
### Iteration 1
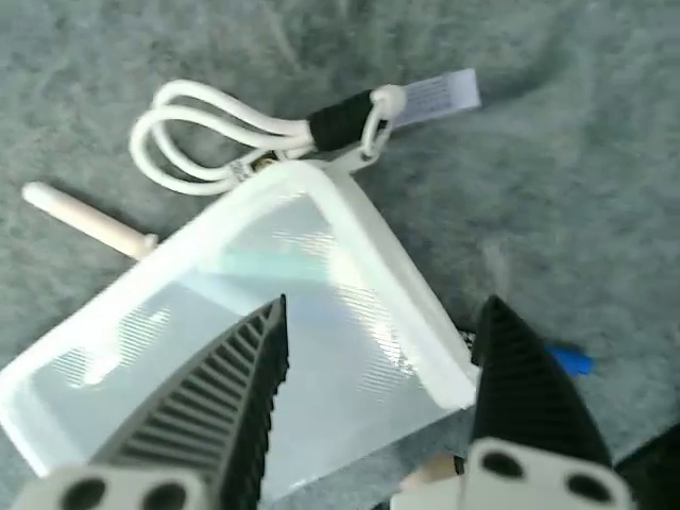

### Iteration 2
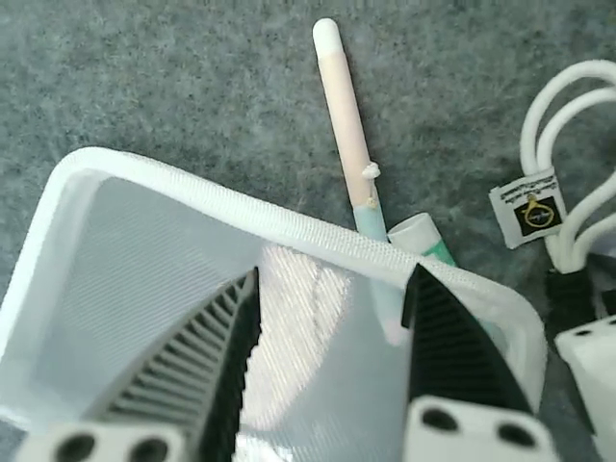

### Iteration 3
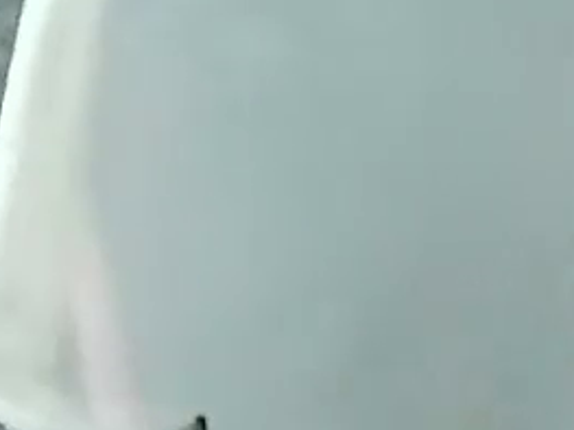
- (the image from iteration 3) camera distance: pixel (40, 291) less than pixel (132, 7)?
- nope
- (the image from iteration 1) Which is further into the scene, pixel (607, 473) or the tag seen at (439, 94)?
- the tag seen at (439, 94)
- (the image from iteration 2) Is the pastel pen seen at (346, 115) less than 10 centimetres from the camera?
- nope
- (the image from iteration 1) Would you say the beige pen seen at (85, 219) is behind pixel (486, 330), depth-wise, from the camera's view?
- yep
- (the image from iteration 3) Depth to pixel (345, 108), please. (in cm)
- ~20.2 centimetres
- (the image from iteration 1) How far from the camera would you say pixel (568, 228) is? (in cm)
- ~21.5 centimetres
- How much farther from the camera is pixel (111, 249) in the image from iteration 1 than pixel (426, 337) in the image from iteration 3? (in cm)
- 4.7 centimetres
